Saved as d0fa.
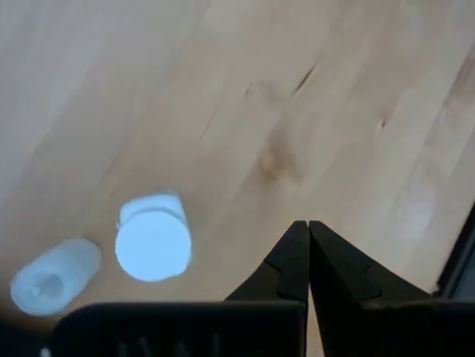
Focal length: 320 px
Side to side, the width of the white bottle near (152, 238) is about 4 cm.
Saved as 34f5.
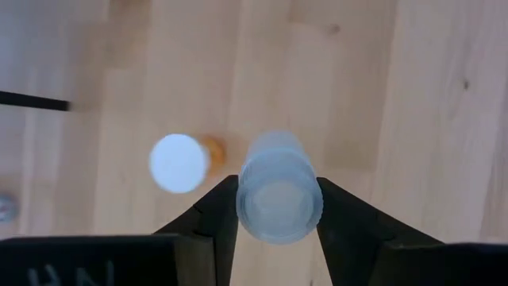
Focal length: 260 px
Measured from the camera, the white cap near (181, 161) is 19 cm away.
